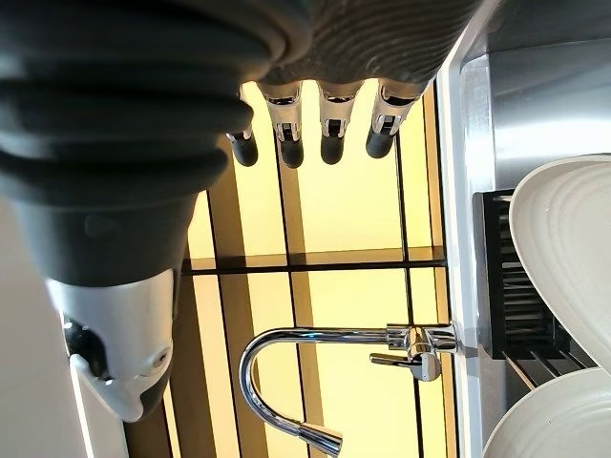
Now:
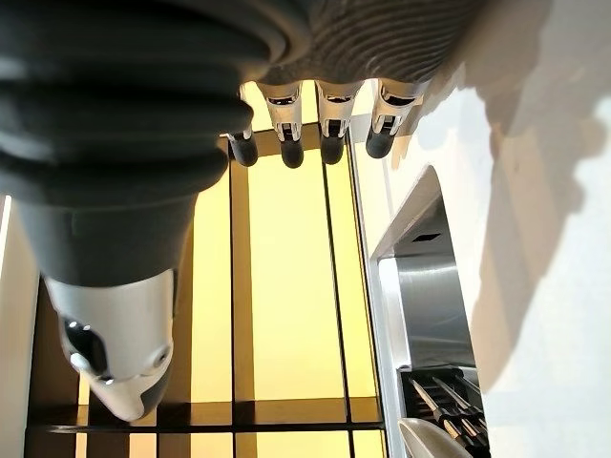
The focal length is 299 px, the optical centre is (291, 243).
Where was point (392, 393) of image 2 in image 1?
[465, 218]
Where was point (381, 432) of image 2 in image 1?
[440, 271]
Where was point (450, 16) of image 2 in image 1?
on the gripper
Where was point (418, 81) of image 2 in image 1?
on the gripper
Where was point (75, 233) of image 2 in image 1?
on the gripper
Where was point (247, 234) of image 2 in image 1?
hidden
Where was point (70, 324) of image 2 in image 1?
on the gripper
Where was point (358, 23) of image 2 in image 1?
on the gripper
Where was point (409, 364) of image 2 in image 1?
[492, 182]
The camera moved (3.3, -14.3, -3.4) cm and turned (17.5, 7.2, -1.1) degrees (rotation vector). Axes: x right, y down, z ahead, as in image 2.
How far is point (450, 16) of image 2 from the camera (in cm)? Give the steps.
In image 1: it moves with the camera, so can't triangulate
Depth by eye ~ 7.3 cm
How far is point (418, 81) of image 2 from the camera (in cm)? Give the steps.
In image 1: it moves with the camera, so can't triangulate
Depth by eye ~ 10.2 cm
